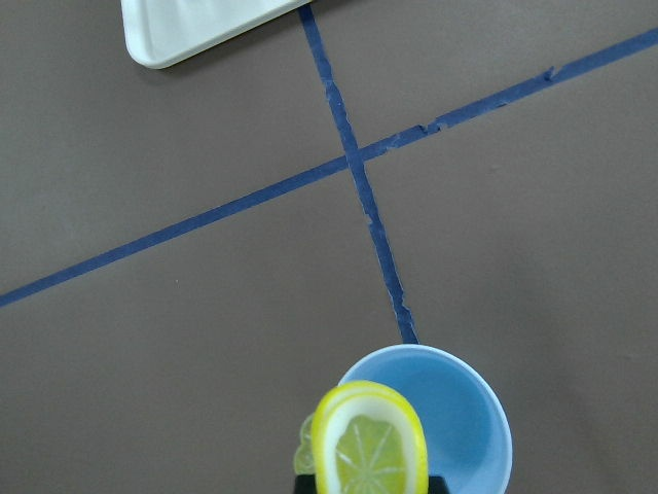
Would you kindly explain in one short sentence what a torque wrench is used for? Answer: A torque wrench is used to tighten fasteners to a specific torque.
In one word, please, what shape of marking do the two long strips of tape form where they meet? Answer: Cross
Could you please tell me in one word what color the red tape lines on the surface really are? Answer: Blue
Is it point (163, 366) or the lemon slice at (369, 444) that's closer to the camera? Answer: lemon slice at (369, 444)
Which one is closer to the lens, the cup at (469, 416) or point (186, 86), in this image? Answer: cup at (469, 416)
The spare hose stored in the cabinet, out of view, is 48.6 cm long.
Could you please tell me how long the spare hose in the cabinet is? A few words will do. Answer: It is 48.6 cm long.
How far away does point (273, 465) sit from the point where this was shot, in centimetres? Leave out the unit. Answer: 29.7
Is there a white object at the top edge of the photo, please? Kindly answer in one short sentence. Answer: Yes, part of a white object is visible at the top edge.
